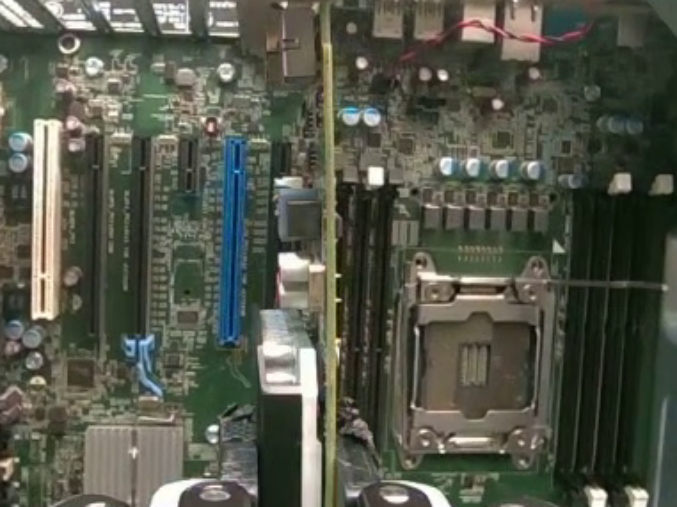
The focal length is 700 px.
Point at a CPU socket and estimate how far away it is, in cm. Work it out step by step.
Pixel: (475, 333)
Endpoints: (468, 453), (476, 277)
Apparent span = √((476 - 468)² + (453 - 277)²) = 176 px
True span ≈ 8.3 cm
Depth = focal length · true span / apparent span = 700 · 8.3 / 176 = 33.0 cm
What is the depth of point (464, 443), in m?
0.328
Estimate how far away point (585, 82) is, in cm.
32.5
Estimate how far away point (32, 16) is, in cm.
27.5
